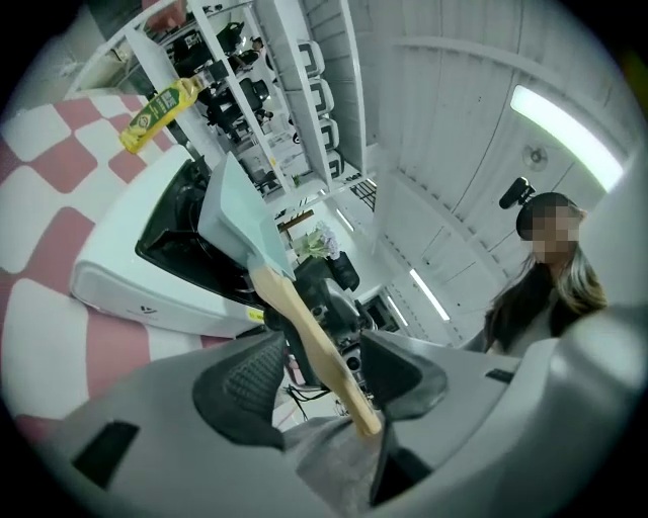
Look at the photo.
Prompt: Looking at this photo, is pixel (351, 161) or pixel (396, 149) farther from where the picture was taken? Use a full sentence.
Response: Of pixel (351, 161) and pixel (396, 149), the camera is farther from pixel (396, 149).

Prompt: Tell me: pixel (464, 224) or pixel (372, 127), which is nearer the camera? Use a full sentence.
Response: In the depth comparison of pixel (464, 224) and pixel (372, 127), the closer one is pixel (464, 224).

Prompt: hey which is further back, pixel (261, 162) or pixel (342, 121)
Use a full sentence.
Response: Ranking pixel (261, 162) and pixel (342, 121) by depth, the farther comes out as pixel (261, 162).

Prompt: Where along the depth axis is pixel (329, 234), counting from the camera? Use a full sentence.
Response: The distance between the lens and pixel (329, 234) is 1.8 feet.

